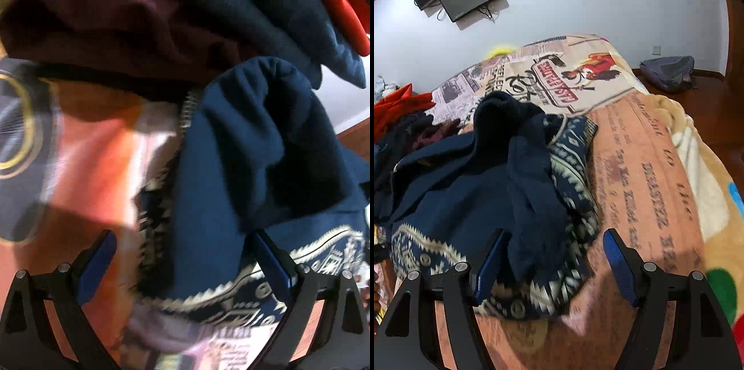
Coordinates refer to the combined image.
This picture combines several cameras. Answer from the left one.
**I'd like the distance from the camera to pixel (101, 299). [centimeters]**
8.8 centimeters

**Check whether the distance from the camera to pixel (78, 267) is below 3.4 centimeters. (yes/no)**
no

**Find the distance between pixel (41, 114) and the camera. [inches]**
2.9 inches

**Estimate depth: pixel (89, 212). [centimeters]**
9.3 centimeters

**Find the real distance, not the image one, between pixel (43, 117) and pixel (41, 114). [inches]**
0.1 inches

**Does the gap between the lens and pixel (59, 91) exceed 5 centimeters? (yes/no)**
yes

